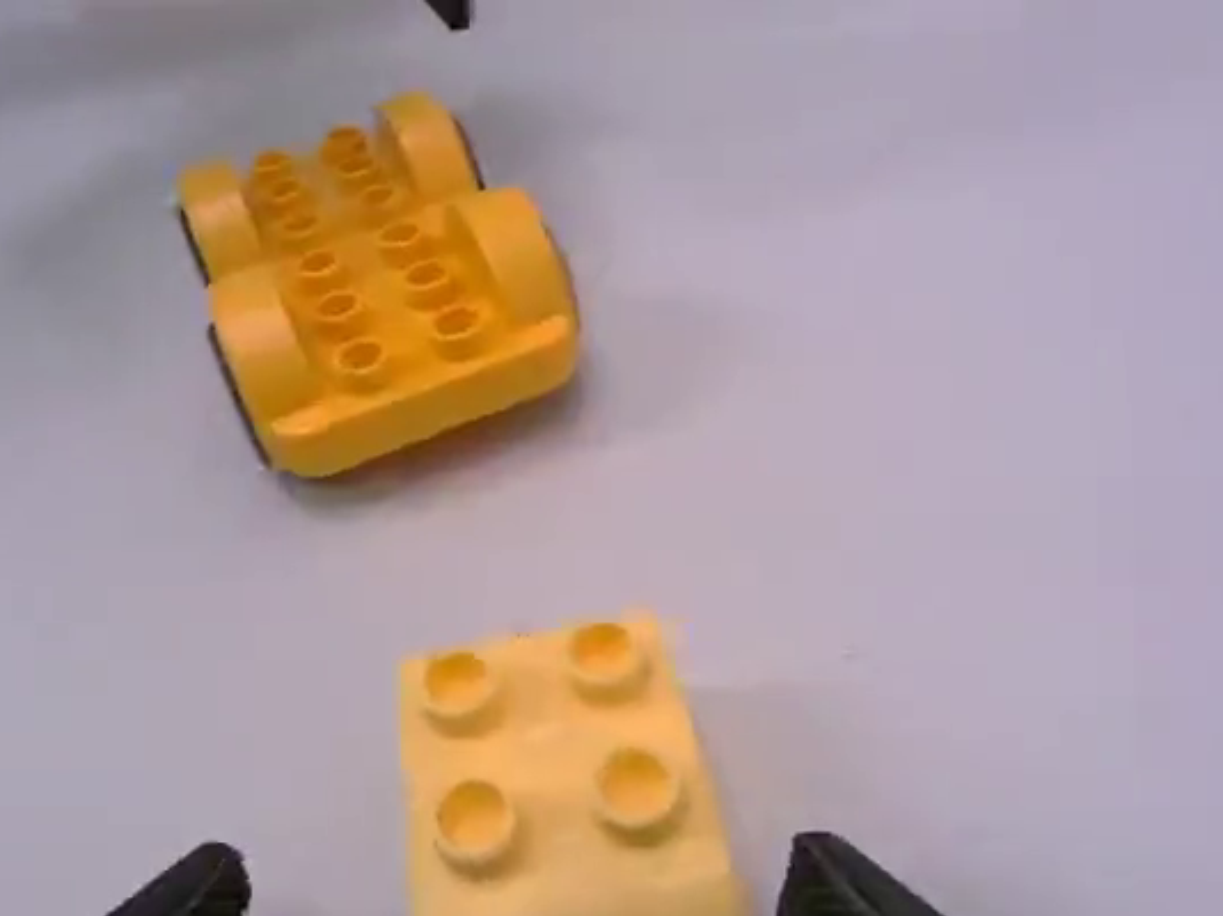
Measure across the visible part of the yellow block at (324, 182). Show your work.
Real span ≈ 5.3 cm
Edges: (189, 228), (460, 136)
Span in the image = √((460 − 189)² + (228 − 136)²) = 286 px
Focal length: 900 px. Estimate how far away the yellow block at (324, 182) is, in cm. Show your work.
Depth = focal length × real span / span in the image = 900 × 5.3 / 286 = 16.7 cm
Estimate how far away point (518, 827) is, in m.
0.089
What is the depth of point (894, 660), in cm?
12.0
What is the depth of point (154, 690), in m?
0.137
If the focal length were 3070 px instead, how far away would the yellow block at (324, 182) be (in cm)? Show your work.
Depth = focal length × real span / span in the image = 3070 × 5.3 / 286 = 56.9 cm
